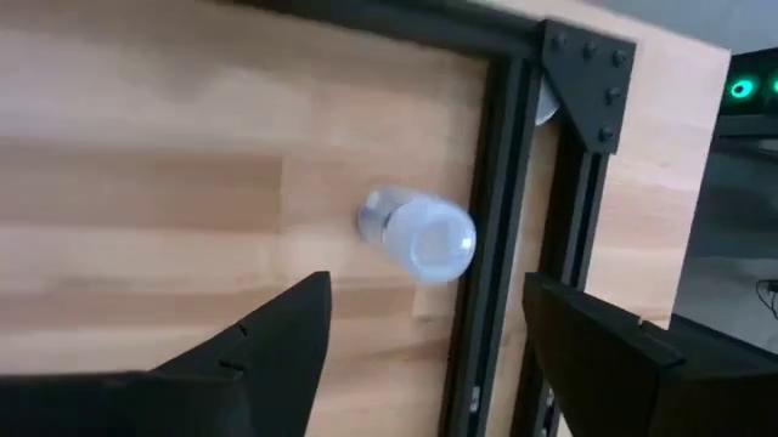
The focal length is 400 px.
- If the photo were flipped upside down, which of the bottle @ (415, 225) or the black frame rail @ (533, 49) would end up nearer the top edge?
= the bottle
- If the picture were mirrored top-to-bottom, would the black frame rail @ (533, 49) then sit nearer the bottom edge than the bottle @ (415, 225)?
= yes
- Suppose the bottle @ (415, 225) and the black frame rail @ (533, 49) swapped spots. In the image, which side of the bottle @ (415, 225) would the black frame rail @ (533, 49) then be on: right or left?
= left
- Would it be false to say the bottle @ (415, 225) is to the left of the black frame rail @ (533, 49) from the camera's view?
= no
